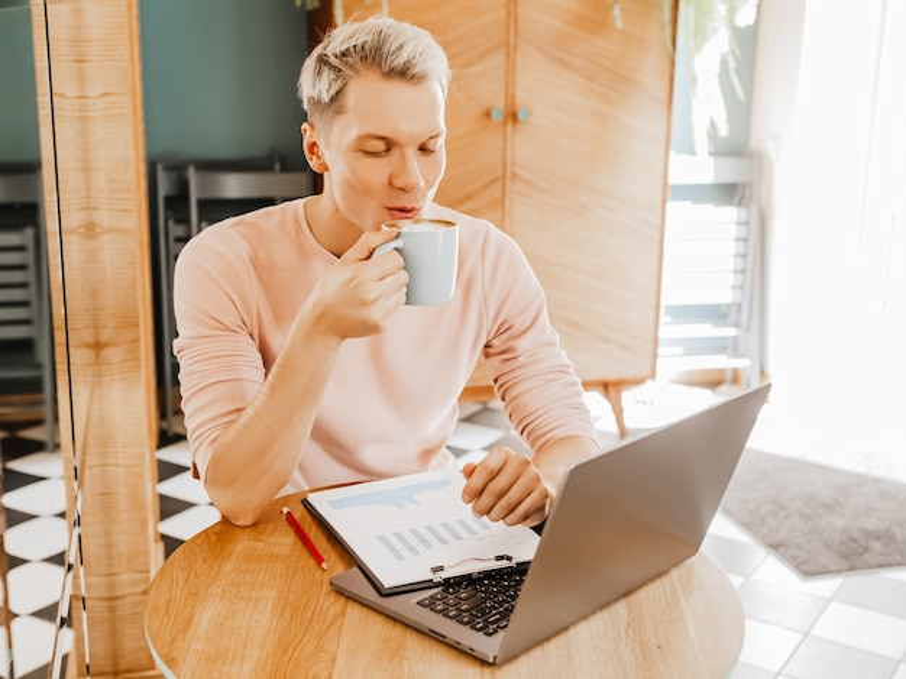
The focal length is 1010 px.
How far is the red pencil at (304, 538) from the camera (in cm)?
122.0
